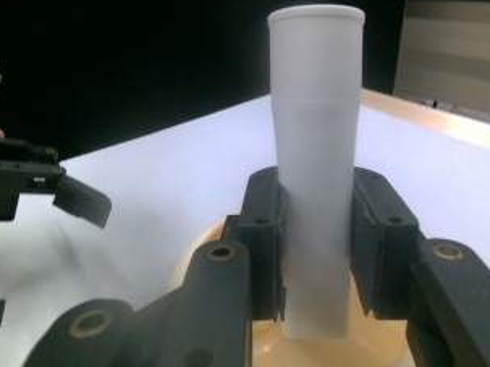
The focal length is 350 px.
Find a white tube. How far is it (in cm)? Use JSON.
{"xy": [316, 31], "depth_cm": 8.0}
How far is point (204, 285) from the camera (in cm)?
6.0
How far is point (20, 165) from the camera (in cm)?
22.6
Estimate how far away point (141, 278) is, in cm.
24.8
